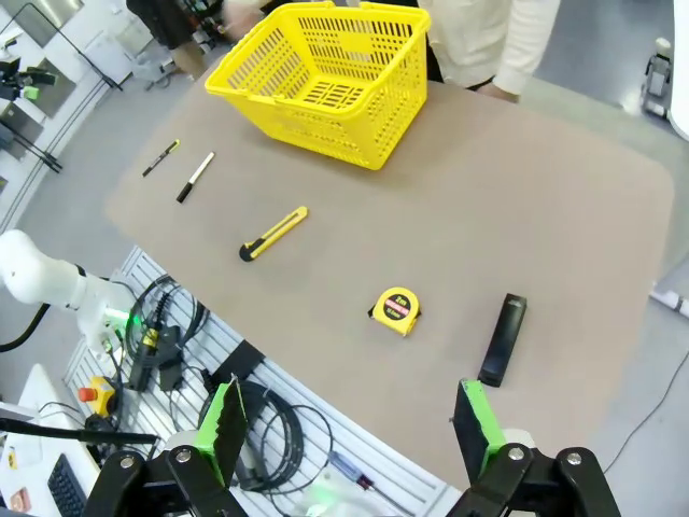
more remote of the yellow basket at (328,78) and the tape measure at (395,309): yellow basket
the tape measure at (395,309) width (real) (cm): 6.1
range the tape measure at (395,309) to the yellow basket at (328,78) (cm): 54.0
